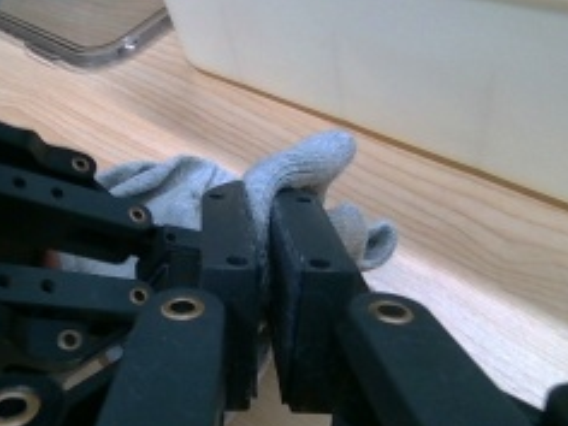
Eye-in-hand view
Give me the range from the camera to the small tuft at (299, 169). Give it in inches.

~4.6 inches

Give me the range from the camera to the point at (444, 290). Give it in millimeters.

~175 millimeters

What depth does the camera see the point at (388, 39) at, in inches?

~7.0 inches

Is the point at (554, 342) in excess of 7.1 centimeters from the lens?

yes

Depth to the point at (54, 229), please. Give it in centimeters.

~13.8 centimeters

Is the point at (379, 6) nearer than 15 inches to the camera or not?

yes

